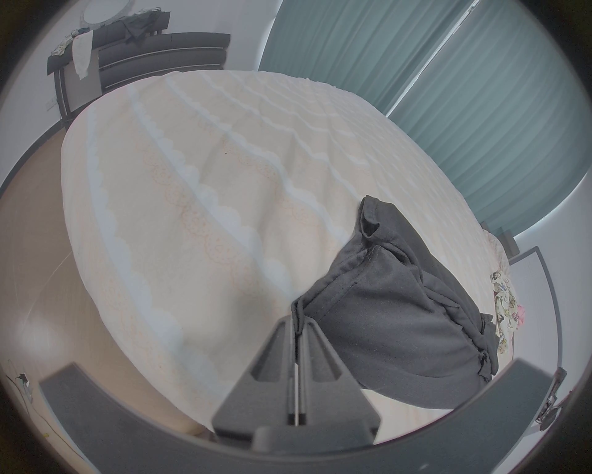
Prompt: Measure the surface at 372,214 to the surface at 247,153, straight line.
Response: Roughly 147 millimetres in a straight line.

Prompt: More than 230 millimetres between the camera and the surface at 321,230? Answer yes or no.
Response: no

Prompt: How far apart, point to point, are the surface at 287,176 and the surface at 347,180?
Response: Roughly 87 millimetres in a straight line.

